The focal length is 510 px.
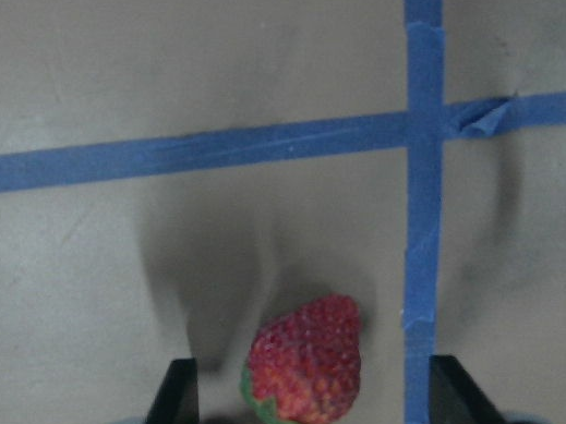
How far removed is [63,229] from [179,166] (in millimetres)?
36

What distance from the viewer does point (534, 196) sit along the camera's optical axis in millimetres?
151

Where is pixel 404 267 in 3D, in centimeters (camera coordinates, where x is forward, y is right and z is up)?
(15.4, 3.6, -1.7)

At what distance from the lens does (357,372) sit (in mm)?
139

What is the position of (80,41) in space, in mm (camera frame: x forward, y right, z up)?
(122, -50, 42)

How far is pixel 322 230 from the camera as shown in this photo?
0.146 metres

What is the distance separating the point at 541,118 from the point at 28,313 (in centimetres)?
15.5

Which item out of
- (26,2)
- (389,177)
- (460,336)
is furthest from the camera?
(460,336)

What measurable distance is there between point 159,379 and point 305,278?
2.17 inches

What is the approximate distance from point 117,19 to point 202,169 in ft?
0.140

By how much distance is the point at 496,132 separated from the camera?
5.61 inches

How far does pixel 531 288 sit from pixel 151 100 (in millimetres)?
128

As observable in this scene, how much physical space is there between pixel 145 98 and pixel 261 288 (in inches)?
2.49

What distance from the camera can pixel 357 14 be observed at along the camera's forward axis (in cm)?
12.7

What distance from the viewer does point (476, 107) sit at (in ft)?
0.457

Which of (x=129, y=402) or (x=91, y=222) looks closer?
(x=91, y=222)

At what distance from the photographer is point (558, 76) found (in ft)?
0.457

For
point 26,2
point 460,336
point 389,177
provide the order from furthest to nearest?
point 460,336
point 389,177
point 26,2

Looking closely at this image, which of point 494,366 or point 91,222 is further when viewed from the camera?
point 494,366

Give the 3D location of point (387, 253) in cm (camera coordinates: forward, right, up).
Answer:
(15.1, 3.1, -1.2)

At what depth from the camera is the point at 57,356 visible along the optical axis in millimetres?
149

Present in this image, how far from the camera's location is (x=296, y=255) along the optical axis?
148mm
